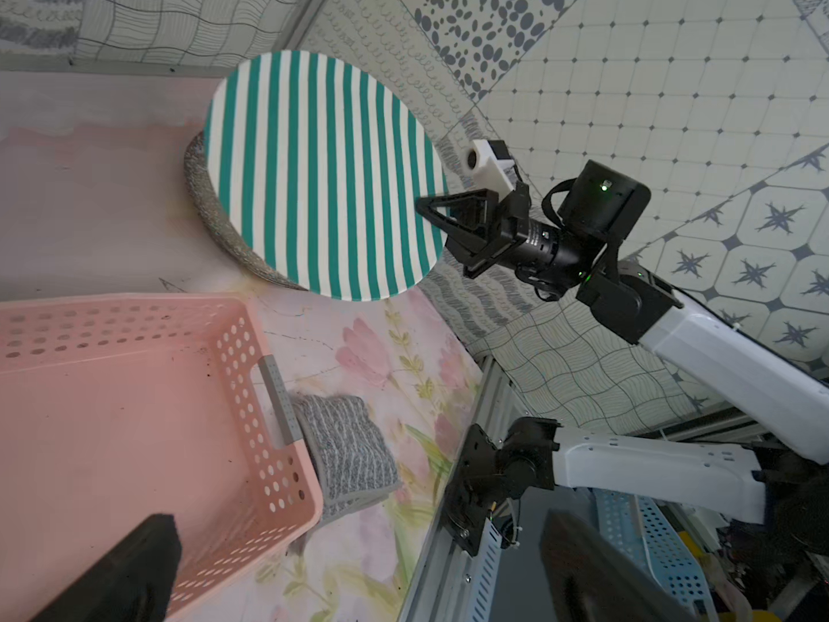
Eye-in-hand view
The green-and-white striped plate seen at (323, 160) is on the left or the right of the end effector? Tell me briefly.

Left.

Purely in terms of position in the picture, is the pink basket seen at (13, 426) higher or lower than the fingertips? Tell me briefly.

The pink basket seen at (13, 426) is higher in the picture.

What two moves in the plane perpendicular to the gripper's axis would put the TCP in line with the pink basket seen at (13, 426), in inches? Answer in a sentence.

The in-plane displacement from the gripper axis to the pink basket seen at (13, 426) amounts to 10.3 inches to the left and 4.4 inches down.

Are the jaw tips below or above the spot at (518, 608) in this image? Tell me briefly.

In the image, the jaw tips are above the spot at (518, 608).

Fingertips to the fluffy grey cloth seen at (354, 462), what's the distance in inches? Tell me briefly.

Around 13.9 inches to the fluffy grey cloth seen at (354, 462).

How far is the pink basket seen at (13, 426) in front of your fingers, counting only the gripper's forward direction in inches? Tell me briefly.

6.4 inches forward.

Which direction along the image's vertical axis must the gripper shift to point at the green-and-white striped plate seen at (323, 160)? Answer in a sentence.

The answer is up.

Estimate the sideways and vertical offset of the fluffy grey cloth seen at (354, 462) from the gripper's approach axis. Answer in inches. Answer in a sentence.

To center the fluffy grey cloth seen at (354, 462) on the tool axis, the gripper moves 0.3 inches to the left and 9.6 inches down.

